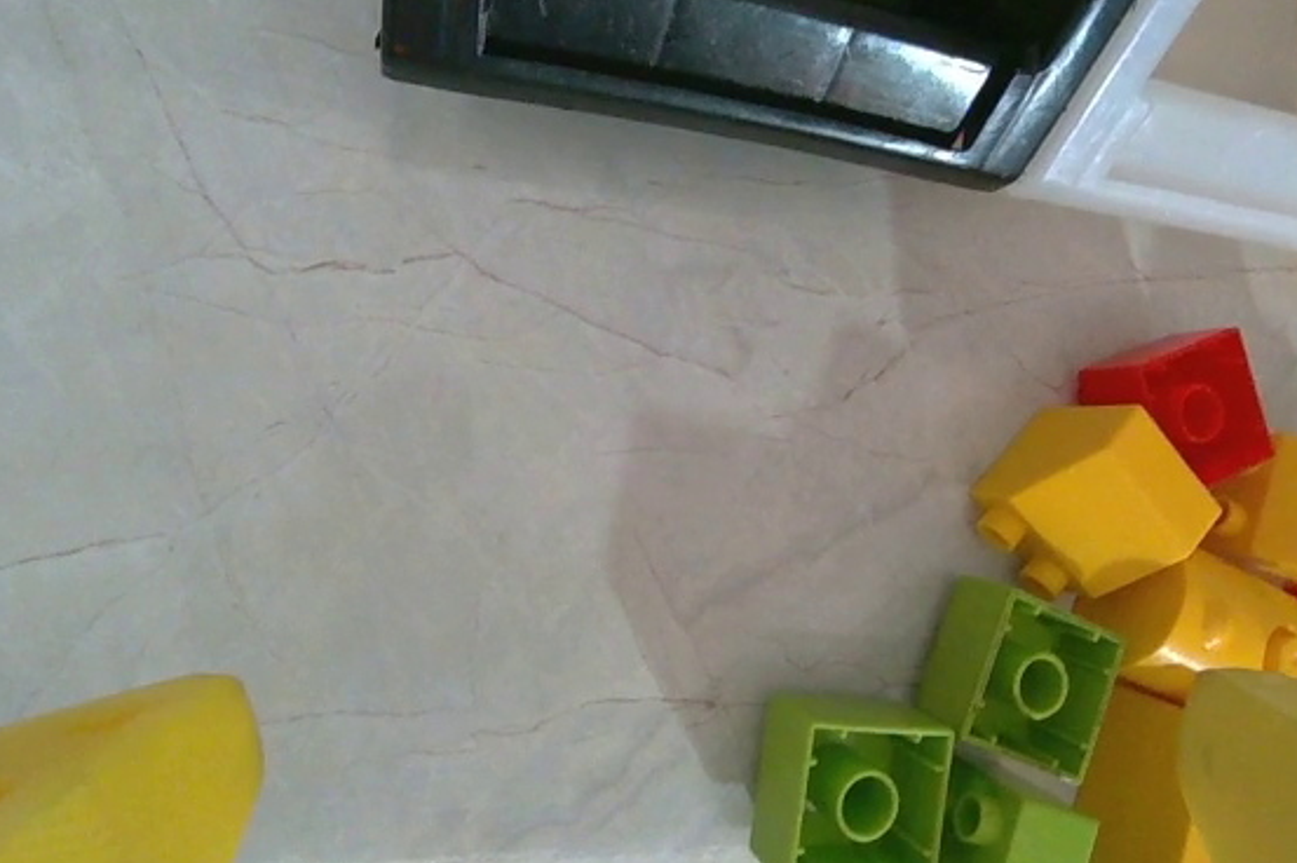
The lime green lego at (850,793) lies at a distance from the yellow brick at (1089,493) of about 7.8 centimeters.
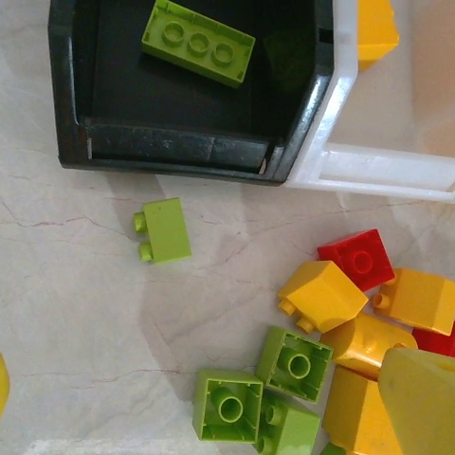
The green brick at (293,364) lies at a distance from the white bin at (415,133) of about 17.9 centimeters.
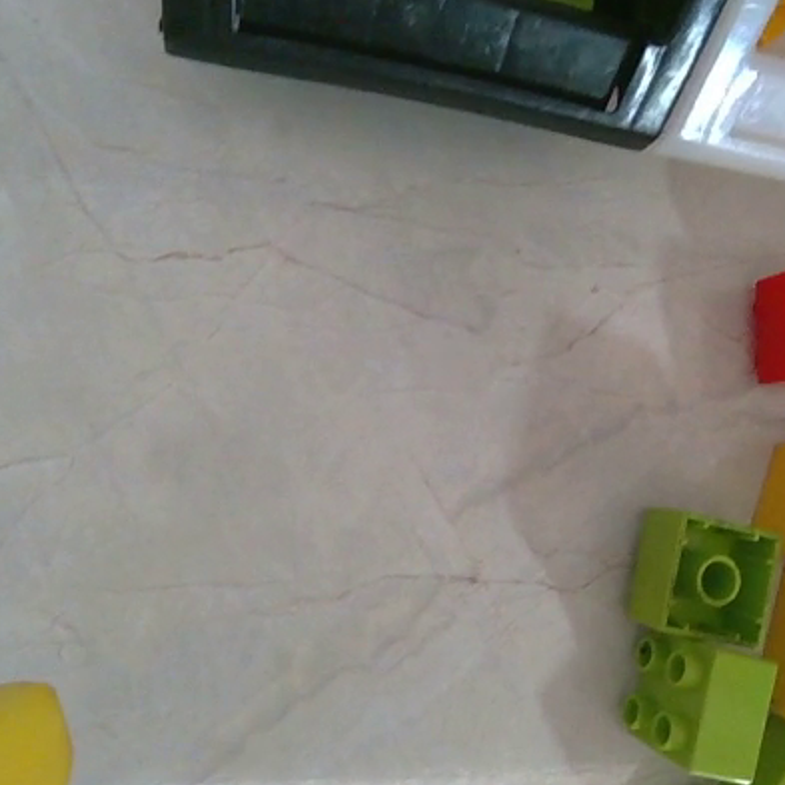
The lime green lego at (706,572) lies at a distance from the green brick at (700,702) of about 3.6 centimeters.
